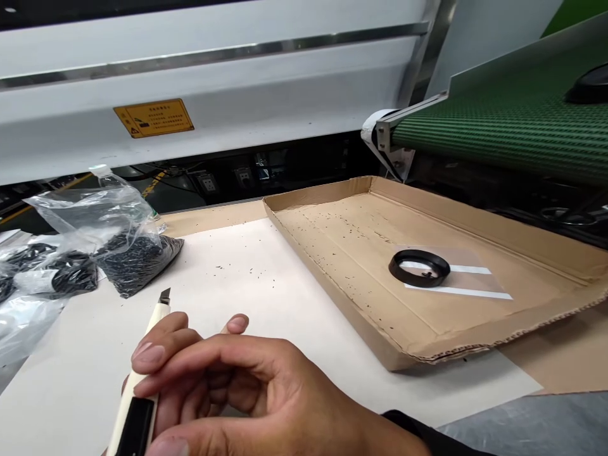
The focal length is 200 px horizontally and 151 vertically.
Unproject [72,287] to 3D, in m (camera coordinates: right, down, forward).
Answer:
(-0.424, 0.145, 0.303)

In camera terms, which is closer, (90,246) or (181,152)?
(90,246)

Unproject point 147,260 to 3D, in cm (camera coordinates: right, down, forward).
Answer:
(-27.5, 7.6, 31.3)

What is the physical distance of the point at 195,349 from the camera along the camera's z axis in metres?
0.111

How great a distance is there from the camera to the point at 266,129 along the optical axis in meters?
0.493

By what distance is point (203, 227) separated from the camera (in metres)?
0.492

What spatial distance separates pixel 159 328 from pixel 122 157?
22.62 inches

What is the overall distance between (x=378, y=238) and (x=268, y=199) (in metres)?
0.262

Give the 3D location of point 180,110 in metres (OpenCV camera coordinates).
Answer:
(-0.275, -0.349, 0.401)

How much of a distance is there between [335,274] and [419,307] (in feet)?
0.386

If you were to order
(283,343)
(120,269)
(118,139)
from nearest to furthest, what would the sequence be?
(283,343) → (120,269) → (118,139)

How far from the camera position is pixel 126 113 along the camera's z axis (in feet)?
1.214

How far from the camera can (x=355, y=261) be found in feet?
1.202

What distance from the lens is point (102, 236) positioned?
0.345 metres

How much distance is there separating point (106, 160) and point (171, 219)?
0.794ft

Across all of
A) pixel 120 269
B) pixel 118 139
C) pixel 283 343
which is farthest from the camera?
pixel 118 139

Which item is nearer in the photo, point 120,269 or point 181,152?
point 120,269

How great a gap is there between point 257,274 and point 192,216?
0.343m

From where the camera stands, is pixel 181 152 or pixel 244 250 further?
pixel 181 152

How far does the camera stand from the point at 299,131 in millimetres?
532

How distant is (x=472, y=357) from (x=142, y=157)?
2.464 ft

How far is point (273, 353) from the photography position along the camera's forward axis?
12.3 centimetres

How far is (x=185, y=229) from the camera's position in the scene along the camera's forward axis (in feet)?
1.589
